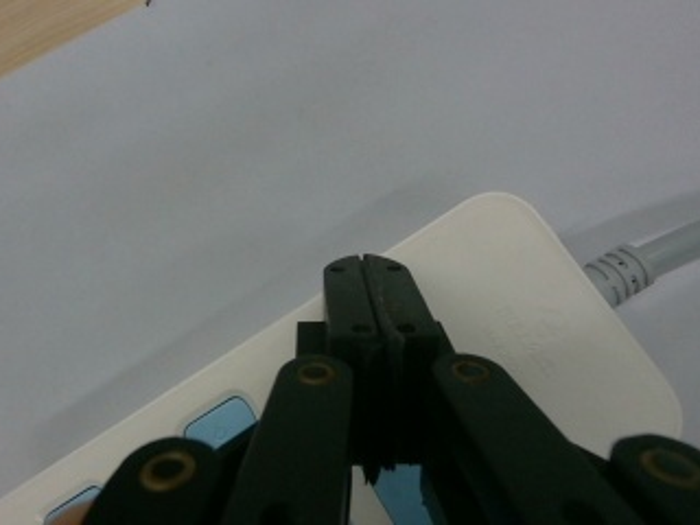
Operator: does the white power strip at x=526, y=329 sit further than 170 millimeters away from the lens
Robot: no
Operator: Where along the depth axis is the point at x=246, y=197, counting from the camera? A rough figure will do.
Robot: 154 millimeters
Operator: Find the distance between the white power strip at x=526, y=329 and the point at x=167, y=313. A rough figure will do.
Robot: 106 millimeters
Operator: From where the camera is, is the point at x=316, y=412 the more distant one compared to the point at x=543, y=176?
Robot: no
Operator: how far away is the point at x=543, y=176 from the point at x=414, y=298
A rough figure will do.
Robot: 83 millimeters
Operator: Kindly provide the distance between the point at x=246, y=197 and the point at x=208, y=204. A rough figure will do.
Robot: 13 millimeters
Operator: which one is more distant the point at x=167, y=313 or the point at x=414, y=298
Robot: the point at x=167, y=313
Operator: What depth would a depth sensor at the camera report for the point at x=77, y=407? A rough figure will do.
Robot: 145 millimeters
